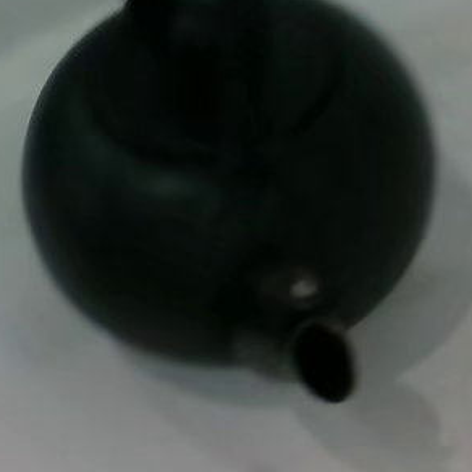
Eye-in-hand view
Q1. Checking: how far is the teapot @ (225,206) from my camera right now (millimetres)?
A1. About 252 millimetres.

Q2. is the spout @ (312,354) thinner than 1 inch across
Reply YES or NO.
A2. YES.

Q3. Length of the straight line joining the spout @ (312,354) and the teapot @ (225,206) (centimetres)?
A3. About 4.3 centimetres.

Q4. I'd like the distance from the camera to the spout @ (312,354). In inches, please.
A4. About 9.1 inches.

